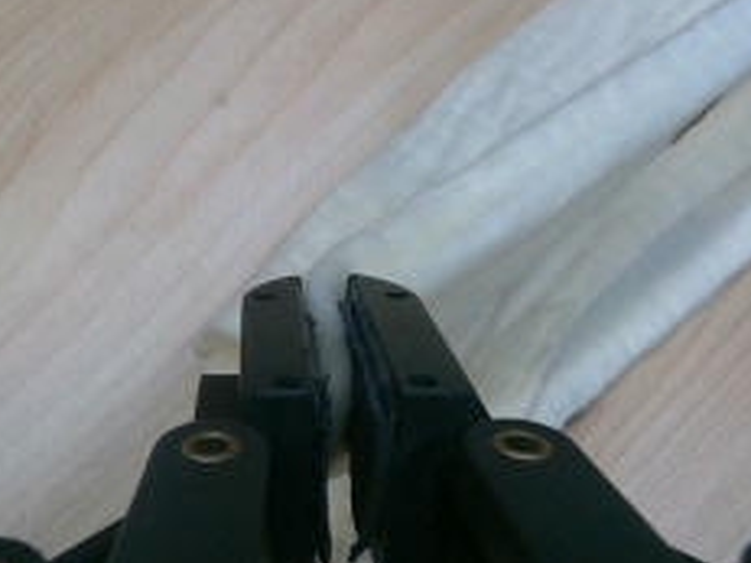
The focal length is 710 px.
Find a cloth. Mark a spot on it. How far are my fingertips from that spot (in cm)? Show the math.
Where the fingertips would meet: pixel (336, 361), depth ≈ 11.2 cm
Cloth: pixel (635, 144), depth ≈ 16.1 cm
Forward = object depth - fingertip depth = 16.1 - 11.2 = 4.9 cm
Right of the fingertips ≈ 7.3 cm
Down from the fingertips ≈ -4.9 cm
Distance = √(forward² + right² + down²) = √(4.9² + 7.3² + (-4.9)²) = 10.1 cm
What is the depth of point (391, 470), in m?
0.081
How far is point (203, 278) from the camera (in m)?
0.163
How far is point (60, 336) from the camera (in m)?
0.160
